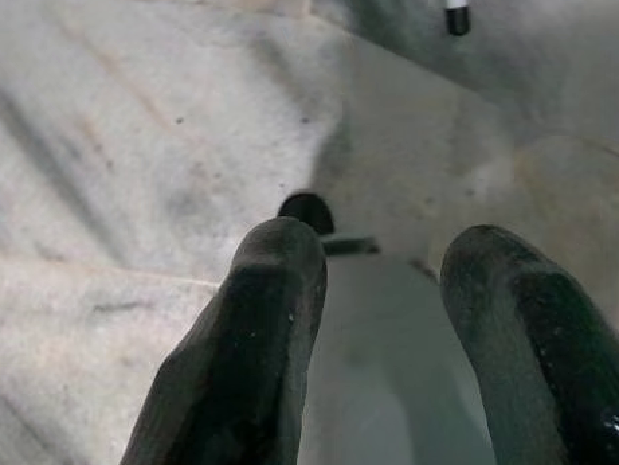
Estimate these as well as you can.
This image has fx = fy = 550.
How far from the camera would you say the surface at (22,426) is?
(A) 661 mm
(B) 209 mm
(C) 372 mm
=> A
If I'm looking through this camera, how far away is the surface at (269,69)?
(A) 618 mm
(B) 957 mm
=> A
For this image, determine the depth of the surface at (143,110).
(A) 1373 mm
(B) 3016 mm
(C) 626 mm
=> C
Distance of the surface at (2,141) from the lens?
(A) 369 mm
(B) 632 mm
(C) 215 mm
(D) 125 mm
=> B
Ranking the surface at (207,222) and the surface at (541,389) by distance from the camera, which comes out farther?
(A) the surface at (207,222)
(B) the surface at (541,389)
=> A
